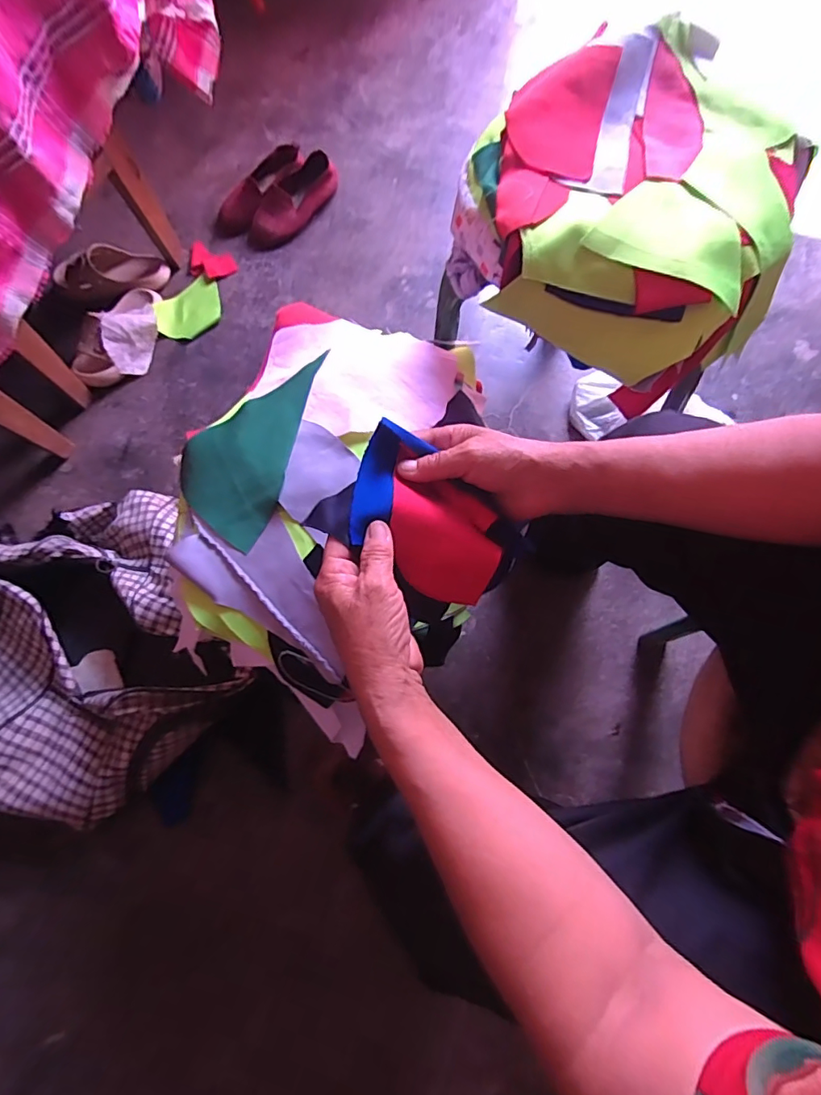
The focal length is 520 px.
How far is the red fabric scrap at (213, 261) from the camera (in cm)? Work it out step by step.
Edges: (190, 251), (237, 271)
Real span across the line of sight ≈ 10.0 cm
Span in pixels = √((237 − 190)² + (271 − 251)²) = 51 px
Depth = focal length × real span ÷ span in pixels = 520 × 10.0 ÷ 51 = 102.0 cm
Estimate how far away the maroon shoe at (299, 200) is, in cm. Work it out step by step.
Edges: (249, 242), (334, 166)
Real span across the line of sight ≈ 22.4 cm
Span in pixels = √((334 − 249)² + (242 − 166)²) = 114 px
Depth = focal length × real span ÷ span in pixels = 520 × 22.4 ÷ 114 = 102.2 cm
